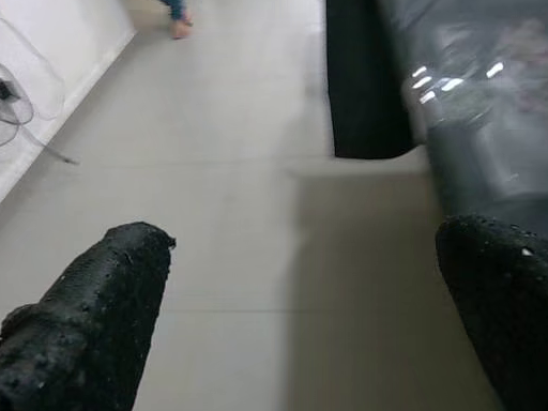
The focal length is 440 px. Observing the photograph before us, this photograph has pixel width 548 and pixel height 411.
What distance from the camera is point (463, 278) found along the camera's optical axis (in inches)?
3.53

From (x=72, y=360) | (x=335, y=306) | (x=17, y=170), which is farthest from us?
(x=17, y=170)

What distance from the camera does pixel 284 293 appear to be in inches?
34.08

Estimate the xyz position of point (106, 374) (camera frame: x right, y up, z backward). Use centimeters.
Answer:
(-2.6, -2.6, -6.5)

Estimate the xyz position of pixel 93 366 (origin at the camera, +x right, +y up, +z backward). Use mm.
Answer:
(-26, -23, -62)

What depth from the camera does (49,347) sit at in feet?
0.187

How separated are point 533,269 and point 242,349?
31.38 inches

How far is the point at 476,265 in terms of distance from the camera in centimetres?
8.4

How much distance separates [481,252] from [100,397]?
7.1 centimetres

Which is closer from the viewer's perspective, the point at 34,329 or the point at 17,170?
the point at 34,329

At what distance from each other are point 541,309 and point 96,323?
6.8 cm

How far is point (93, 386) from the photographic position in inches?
2.44

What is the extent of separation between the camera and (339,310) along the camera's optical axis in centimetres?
83.1

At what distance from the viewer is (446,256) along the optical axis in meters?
0.097

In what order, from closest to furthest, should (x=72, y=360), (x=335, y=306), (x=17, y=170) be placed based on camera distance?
1. (x=72, y=360)
2. (x=335, y=306)
3. (x=17, y=170)

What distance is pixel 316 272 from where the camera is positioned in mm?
886

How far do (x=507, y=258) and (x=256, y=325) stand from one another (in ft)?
2.615

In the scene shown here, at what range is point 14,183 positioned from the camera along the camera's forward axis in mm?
1191

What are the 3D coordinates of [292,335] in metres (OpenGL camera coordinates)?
(0.034, -0.248, -0.818)

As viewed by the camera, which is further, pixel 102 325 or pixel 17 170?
pixel 17 170

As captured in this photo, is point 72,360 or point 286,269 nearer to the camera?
point 72,360

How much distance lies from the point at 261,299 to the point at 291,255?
11.7 cm
